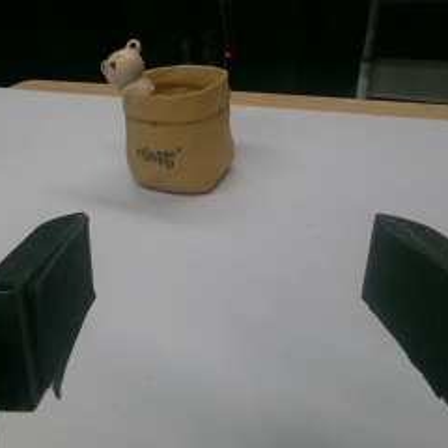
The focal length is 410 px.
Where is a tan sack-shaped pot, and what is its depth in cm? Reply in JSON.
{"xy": [178, 137], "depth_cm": 27.7}
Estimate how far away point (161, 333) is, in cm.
20.5
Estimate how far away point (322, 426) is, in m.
0.158
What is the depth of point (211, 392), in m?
0.175
